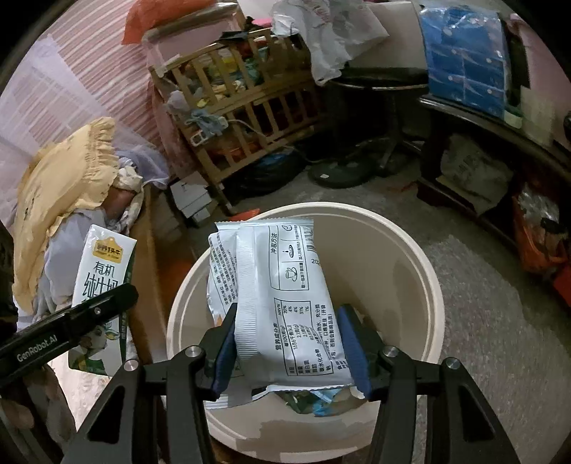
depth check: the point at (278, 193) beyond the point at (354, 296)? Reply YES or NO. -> YES
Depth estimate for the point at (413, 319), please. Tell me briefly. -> Somewhere near 18.4 cm.
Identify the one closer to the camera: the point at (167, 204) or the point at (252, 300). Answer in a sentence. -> The point at (252, 300) sits closer.
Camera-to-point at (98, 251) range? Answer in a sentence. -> The depth is 12.8 cm.
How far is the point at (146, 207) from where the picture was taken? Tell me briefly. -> 47.6 cm or so.
